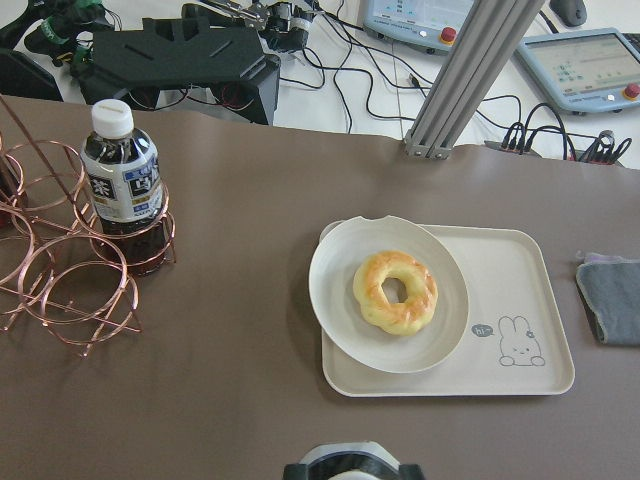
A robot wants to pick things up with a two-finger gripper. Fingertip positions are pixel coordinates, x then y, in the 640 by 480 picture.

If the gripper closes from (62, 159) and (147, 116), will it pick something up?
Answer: Yes

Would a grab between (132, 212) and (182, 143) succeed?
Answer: No

